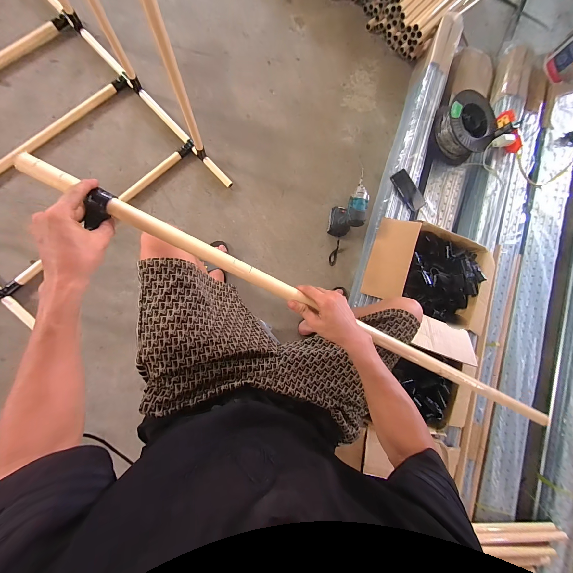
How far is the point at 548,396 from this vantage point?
1.177m

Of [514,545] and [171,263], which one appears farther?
[514,545]

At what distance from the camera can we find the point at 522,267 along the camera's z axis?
1106 mm

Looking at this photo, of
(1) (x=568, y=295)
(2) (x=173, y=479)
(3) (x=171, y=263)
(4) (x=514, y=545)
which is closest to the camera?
(2) (x=173, y=479)

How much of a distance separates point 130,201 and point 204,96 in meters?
0.526

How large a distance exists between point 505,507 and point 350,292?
1.052 metres

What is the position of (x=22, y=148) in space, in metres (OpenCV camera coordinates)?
(-0.902, -0.471, 0.870)

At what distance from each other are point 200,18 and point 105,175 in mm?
775

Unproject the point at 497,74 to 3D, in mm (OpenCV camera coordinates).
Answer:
(941, -945, 1140)

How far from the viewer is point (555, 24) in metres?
1.344

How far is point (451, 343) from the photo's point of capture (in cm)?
83.0

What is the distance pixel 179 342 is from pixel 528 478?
62.27 inches

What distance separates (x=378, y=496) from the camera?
0.984 ft

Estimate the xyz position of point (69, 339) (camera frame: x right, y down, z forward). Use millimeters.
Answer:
(-283, 70, 331)

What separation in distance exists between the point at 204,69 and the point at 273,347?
3.853ft

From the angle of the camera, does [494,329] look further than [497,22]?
No

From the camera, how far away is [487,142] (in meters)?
1.011

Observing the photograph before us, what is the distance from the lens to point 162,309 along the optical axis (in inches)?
18.47

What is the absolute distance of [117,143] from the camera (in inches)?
38.58

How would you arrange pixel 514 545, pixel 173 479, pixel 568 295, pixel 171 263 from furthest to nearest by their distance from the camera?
pixel 568 295 → pixel 514 545 → pixel 171 263 → pixel 173 479

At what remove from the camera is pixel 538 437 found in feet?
3.692

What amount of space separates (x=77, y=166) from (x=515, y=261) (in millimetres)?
1779

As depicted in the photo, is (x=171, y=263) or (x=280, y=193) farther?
(x=280, y=193)
